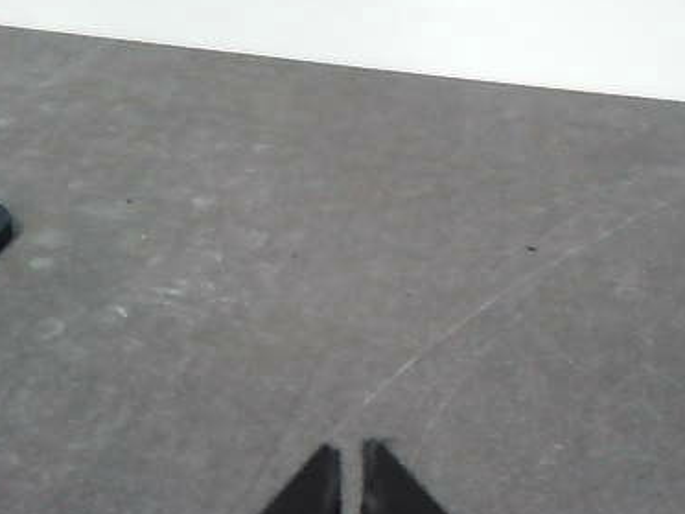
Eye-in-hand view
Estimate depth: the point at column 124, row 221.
About 44.8 centimetres from the camera.
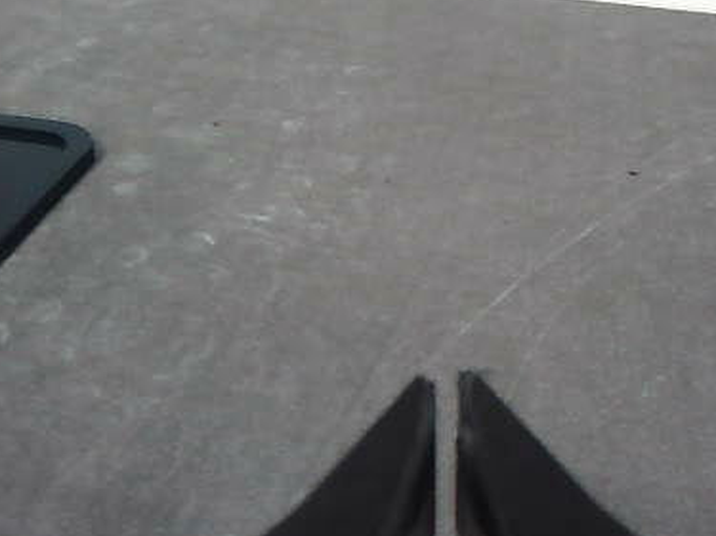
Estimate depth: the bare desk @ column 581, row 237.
About 39.4 centimetres from the camera.
